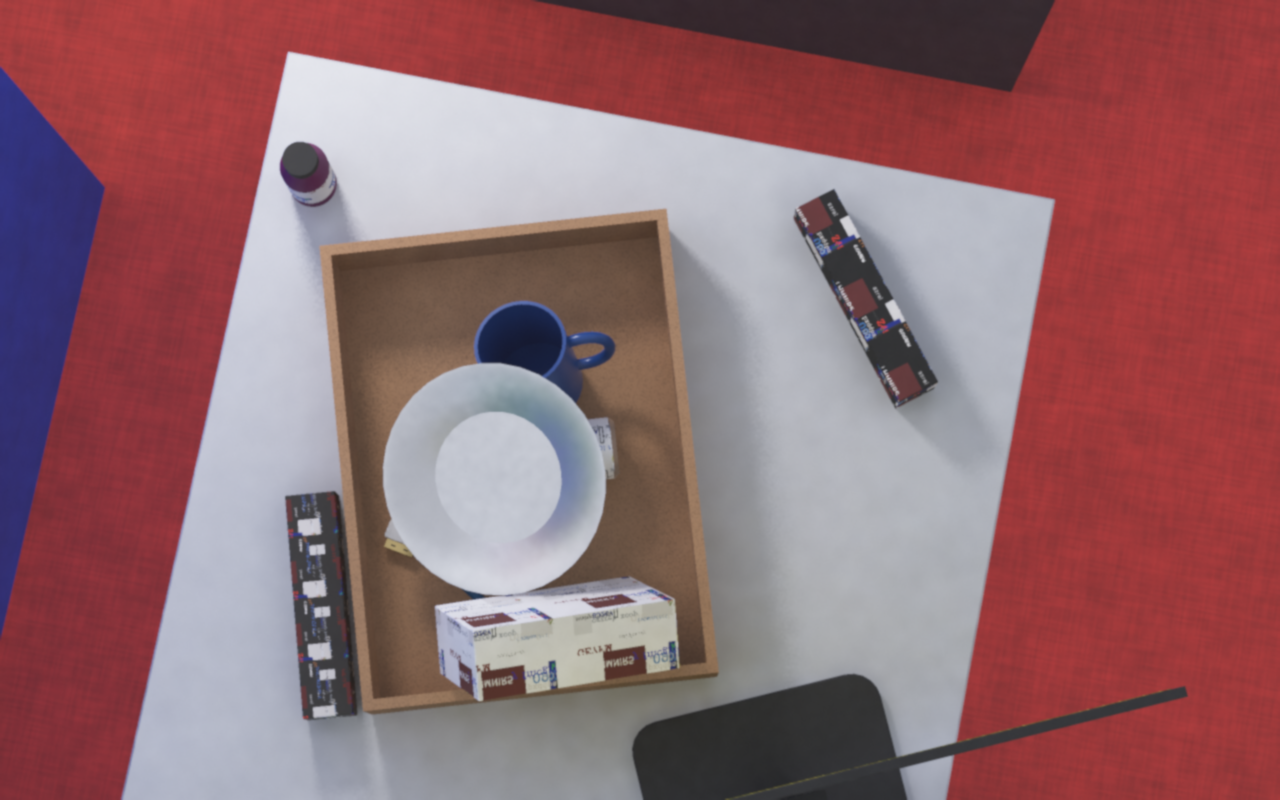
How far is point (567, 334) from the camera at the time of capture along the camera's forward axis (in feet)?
8.267

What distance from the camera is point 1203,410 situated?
3409 millimetres

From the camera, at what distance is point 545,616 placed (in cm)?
234.4

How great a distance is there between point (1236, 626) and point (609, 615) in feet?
4.113

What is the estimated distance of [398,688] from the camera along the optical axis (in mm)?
2475

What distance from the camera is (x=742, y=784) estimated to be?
8.052ft

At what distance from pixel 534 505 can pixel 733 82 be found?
1169 mm

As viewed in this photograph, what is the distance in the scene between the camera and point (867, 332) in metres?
2.476

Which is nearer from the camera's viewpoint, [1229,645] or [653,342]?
[653,342]

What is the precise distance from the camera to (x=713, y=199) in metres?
2.540

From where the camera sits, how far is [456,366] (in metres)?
2.516

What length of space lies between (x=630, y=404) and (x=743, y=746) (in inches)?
12.34

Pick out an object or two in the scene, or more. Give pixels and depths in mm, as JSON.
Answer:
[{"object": "box", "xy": [321, 606], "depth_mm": 2452}]

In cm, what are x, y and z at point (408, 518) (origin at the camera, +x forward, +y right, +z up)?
(244.3, -19.7, -10.1)

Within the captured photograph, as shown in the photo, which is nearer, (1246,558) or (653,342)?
(653,342)

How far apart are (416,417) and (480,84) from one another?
3.660ft

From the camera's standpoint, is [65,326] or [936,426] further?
[65,326]

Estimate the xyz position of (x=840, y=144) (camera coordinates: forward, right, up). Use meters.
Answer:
(3.460, 0.242, 0.309)
